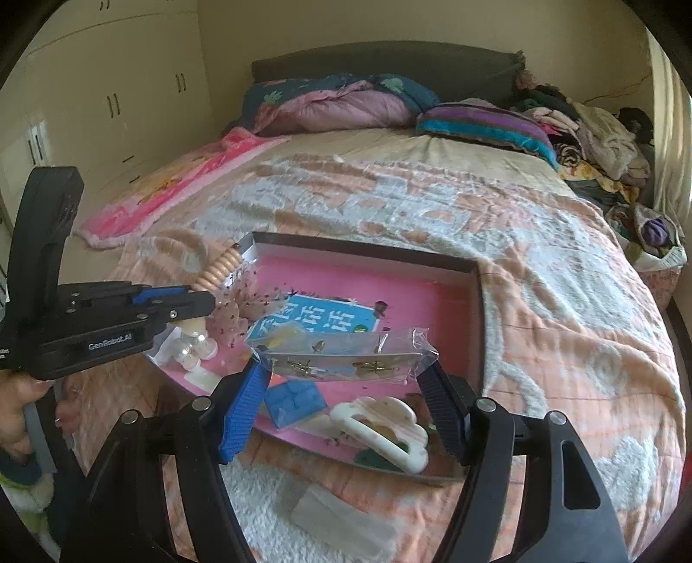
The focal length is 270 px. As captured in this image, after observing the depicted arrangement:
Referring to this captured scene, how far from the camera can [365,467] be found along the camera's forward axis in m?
0.148

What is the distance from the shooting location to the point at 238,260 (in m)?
0.208

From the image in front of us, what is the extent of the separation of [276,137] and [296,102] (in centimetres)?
19.5

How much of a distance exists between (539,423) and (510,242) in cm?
36.3

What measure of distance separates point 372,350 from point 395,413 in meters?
0.090

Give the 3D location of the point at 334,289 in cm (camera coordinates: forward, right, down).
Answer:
(30.2, -1.0, 0.6)

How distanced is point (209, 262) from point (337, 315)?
21.6cm

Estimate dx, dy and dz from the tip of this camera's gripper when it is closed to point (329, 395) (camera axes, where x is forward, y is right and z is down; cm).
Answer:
(7.8, -1.3, 5.5)

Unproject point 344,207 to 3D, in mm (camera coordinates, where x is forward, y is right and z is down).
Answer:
(459, 2, -136)

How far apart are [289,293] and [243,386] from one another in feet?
0.731

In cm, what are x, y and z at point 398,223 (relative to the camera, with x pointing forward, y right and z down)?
(40.6, 8.5, -9.6)

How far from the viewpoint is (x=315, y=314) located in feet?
0.894

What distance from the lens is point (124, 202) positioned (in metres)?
0.723

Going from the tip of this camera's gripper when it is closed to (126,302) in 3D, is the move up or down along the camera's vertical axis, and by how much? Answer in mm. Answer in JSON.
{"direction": "up", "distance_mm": 23}

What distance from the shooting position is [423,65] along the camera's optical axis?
1295 millimetres

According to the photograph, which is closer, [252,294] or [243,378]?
[243,378]

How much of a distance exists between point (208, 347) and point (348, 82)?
138.9cm

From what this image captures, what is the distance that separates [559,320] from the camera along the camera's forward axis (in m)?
0.228

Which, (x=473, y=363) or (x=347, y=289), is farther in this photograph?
(x=347, y=289)

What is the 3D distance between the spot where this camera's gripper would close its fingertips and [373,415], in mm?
68

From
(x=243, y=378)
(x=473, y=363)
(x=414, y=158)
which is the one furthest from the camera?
(x=414, y=158)

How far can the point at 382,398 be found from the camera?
170 mm

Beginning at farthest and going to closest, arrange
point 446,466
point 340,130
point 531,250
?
point 340,130 > point 531,250 > point 446,466

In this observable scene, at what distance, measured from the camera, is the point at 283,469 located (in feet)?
0.543

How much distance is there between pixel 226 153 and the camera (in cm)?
83.7

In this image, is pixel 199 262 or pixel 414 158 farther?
pixel 414 158

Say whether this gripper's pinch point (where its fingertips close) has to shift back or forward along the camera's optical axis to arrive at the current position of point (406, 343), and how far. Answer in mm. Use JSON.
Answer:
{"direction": "back", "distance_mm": 30}
